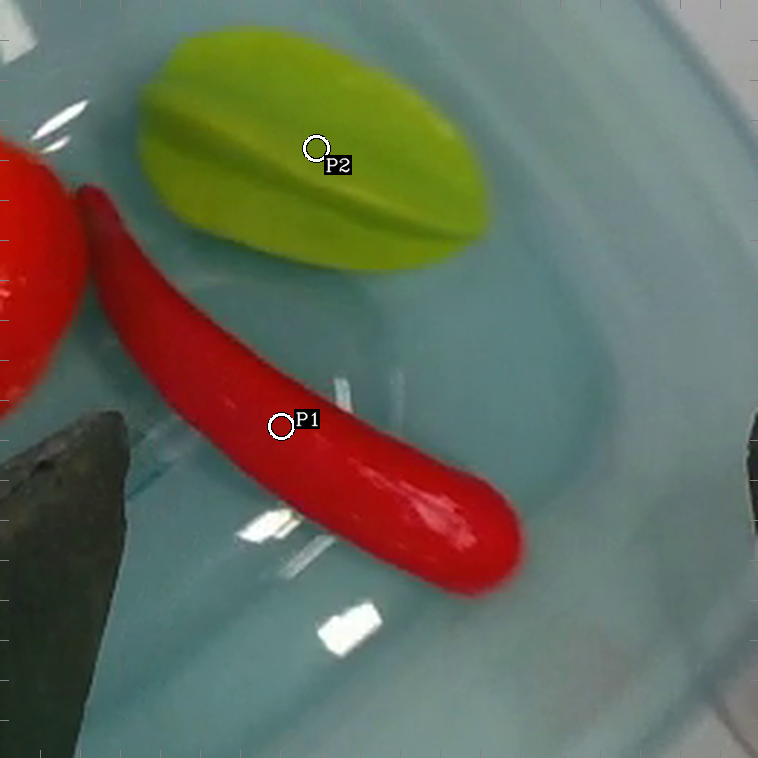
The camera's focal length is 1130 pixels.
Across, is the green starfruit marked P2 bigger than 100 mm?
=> no
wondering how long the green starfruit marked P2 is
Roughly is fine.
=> 98 mm
